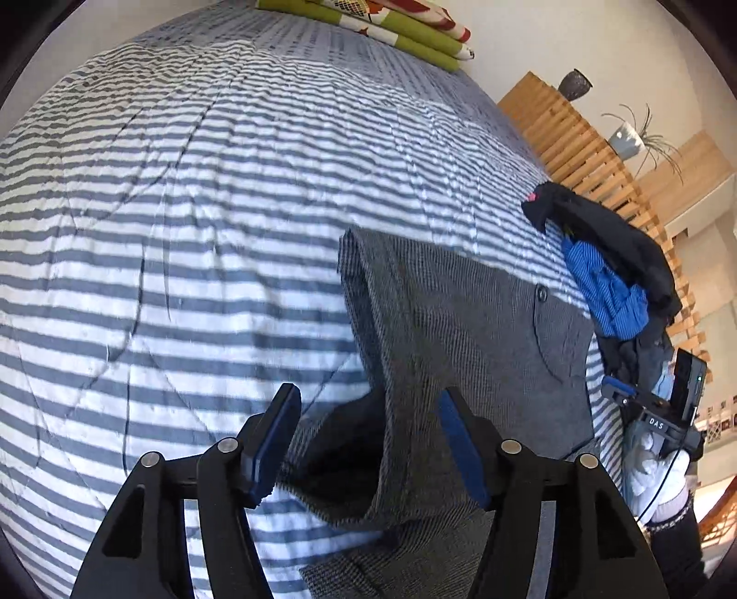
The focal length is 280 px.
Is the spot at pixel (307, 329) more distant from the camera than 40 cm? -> no
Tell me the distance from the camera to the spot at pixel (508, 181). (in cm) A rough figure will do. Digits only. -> 47
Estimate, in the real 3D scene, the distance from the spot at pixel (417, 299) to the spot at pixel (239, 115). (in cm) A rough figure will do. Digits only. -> 29
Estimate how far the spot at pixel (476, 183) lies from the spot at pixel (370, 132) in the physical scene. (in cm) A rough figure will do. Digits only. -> 18
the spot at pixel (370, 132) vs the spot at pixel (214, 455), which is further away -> spot at pixel (370, 132)
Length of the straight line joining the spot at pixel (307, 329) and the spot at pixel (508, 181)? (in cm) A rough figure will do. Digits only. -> 50
